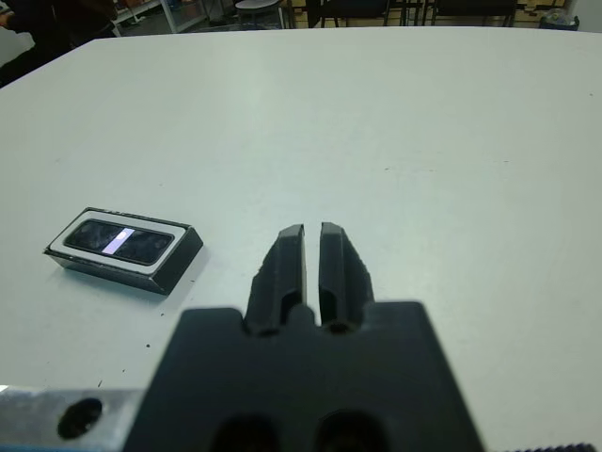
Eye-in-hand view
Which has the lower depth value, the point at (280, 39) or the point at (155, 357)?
The point at (155, 357).
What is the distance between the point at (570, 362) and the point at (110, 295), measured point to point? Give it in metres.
About 0.291 m.
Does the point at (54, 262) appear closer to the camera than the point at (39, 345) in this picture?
Nope.
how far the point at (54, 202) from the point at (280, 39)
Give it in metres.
About 0.475 m.
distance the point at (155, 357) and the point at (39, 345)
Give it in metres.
About 0.088 m.
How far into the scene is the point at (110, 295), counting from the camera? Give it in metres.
About 0.202 m.
